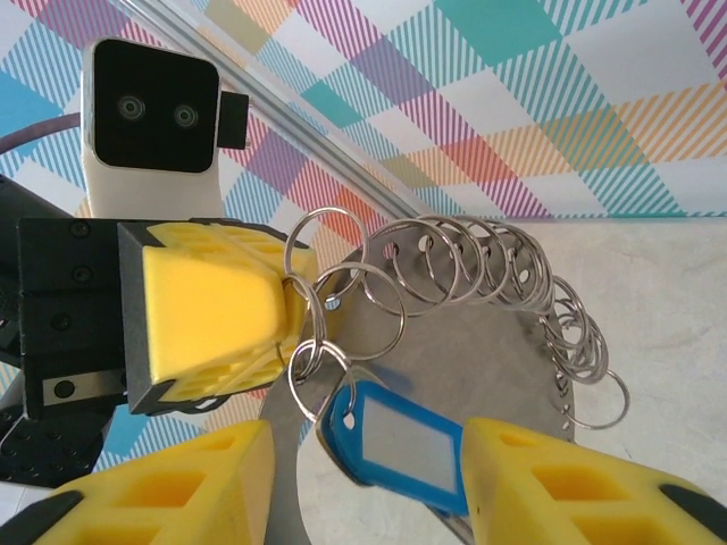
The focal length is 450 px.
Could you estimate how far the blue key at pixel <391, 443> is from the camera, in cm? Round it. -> 10 centimeters
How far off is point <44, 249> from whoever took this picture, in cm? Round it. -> 14 centimeters
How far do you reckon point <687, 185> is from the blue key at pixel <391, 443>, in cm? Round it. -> 51 centimeters
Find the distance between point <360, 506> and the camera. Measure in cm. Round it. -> 63 centimeters
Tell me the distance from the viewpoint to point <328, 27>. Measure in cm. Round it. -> 53 centimeters
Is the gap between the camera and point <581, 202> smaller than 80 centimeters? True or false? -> True
